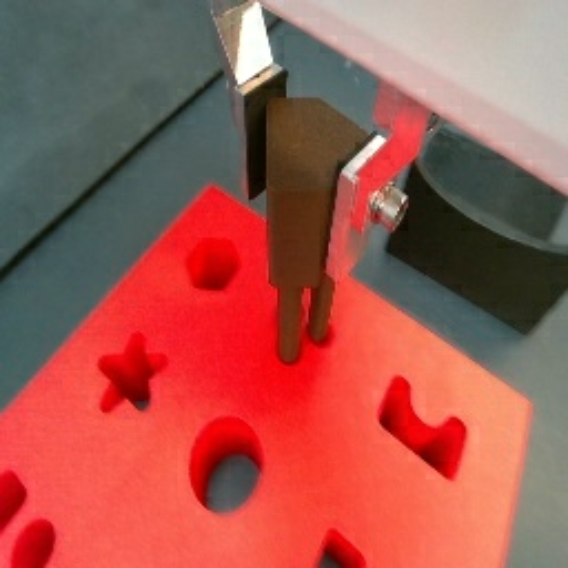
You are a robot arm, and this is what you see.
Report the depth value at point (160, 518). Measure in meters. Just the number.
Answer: 0.157
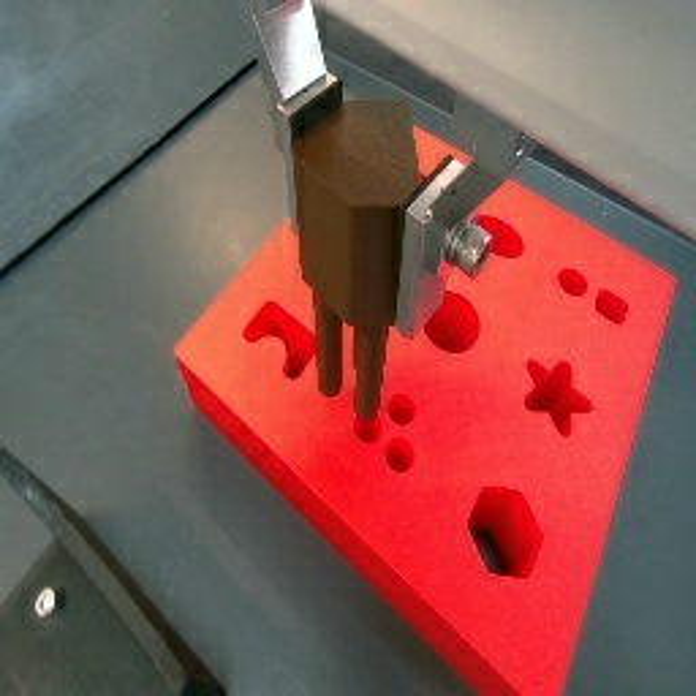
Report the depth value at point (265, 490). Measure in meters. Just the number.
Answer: 0.258
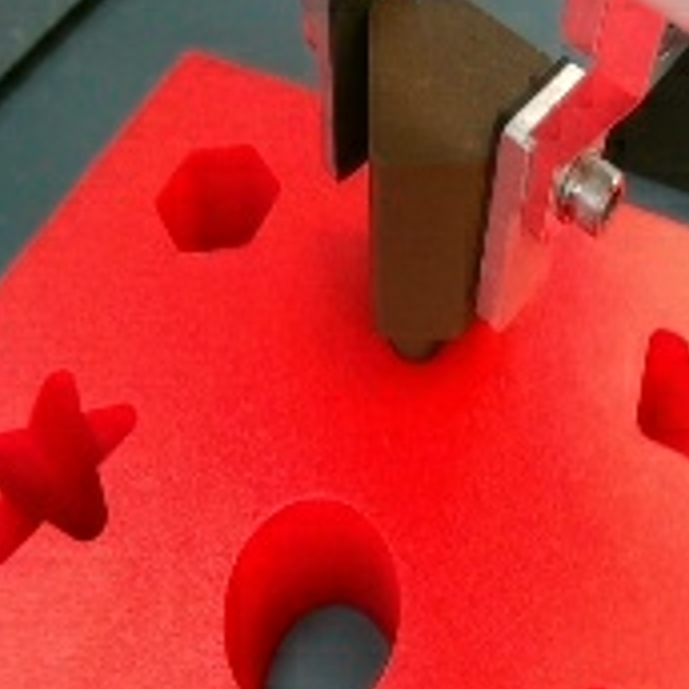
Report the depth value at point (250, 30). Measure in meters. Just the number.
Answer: 0.311
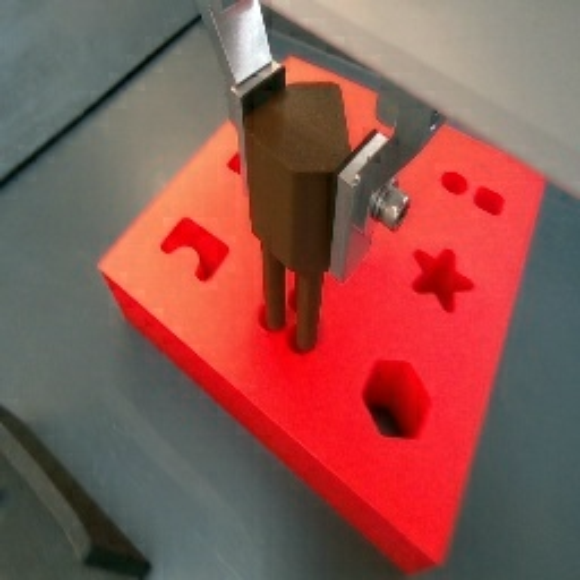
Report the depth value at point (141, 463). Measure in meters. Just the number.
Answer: 0.219
